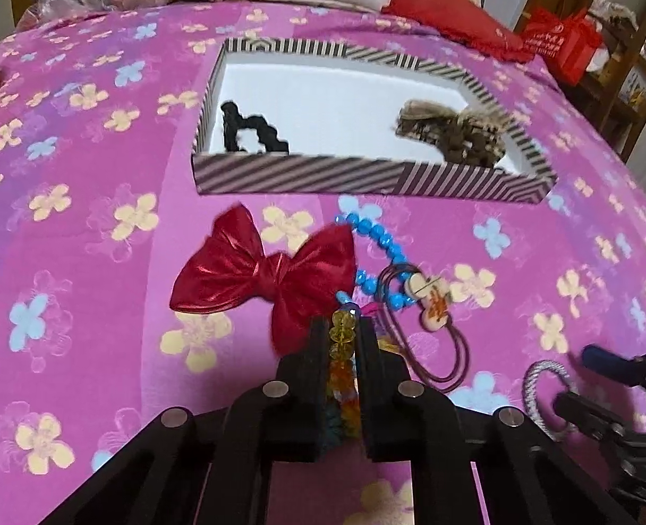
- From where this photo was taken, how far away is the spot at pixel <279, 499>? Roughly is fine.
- Approximately 0.13 meters.
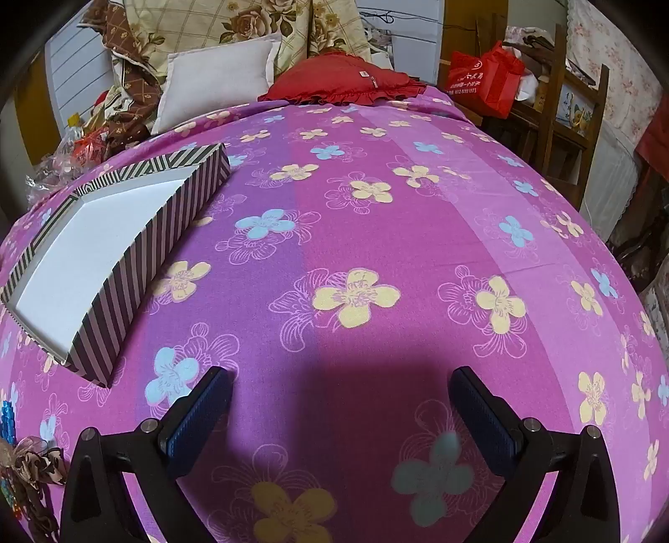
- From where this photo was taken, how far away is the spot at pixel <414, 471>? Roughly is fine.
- Approximately 0.09 meters.
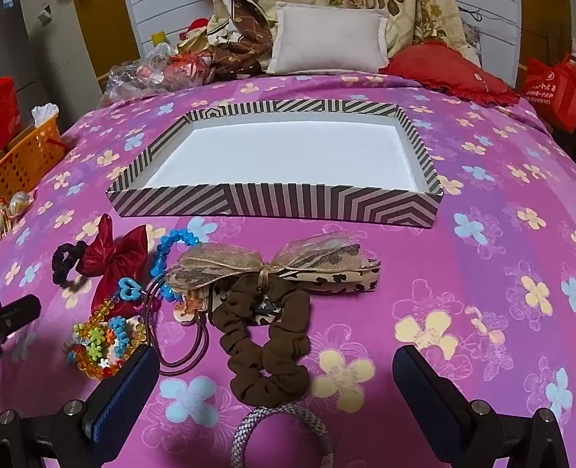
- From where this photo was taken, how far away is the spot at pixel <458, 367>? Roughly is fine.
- Approximately 0.14 meters.
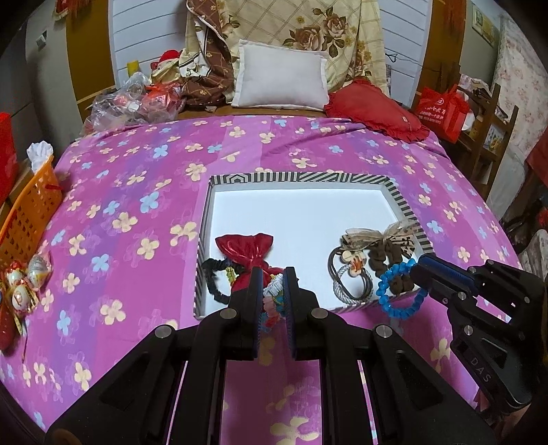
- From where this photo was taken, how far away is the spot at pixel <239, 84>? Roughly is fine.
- Approximately 0.74 meters.
